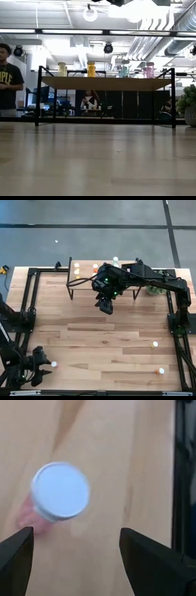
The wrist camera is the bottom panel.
As the crow flies, the pink bottle at pixel (49, 506) to point (141, 535) is 4.4 cm.
The depth of point (102, 419) is 22.1 cm.
Straight-line distance, point (89, 586) to point (139, 594): 7.8 cm.
Point (89, 586) is at a depth of 16.1 cm.
